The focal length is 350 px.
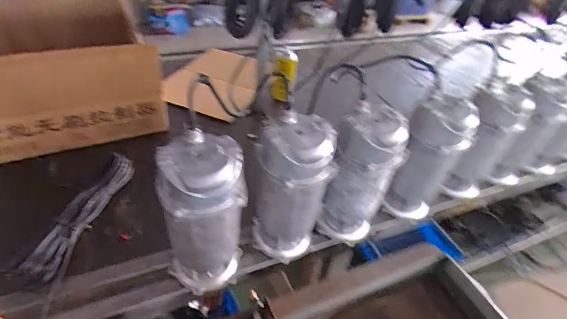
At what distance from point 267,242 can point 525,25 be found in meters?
1.078

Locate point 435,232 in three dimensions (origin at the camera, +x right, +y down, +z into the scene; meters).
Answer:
(0.645, 0.308, 1.479)

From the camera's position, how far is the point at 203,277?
2.215 ft

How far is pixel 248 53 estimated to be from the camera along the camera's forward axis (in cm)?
145.3

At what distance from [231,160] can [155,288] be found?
32.9 cm

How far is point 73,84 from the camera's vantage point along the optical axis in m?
0.847

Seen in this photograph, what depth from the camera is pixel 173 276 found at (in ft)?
2.229

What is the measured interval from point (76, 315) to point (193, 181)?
1.243 ft

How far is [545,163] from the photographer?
1.051 meters

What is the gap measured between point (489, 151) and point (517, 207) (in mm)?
1427

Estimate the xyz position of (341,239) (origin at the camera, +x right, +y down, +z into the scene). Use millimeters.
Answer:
(131, 179, 787)

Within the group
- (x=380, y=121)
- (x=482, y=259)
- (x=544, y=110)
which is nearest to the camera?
(x=380, y=121)

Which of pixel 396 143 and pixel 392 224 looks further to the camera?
pixel 392 224

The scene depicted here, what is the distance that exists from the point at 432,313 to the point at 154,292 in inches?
22.74

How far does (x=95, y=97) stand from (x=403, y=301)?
0.891m

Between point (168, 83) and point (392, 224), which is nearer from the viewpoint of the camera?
point (392, 224)

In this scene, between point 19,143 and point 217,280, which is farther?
point 19,143

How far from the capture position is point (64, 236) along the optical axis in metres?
0.703

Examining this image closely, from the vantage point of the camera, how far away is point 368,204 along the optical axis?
73.2cm

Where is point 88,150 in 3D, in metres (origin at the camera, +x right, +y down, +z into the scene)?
(-0.519, -0.025, 0.927)

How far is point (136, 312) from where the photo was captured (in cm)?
65.6

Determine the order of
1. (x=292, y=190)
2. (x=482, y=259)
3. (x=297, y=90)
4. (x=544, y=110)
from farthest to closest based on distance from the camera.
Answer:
(x=482, y=259)
(x=297, y=90)
(x=544, y=110)
(x=292, y=190)

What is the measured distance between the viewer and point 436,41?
1.600 m
